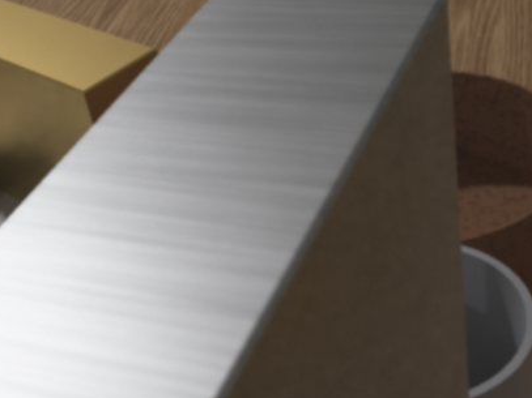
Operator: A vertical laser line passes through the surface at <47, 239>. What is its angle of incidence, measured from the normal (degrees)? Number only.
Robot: 0
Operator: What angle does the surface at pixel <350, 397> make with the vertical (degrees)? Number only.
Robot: 0
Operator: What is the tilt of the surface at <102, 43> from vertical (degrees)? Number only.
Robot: 90
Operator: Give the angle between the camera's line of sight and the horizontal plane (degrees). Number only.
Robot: 36
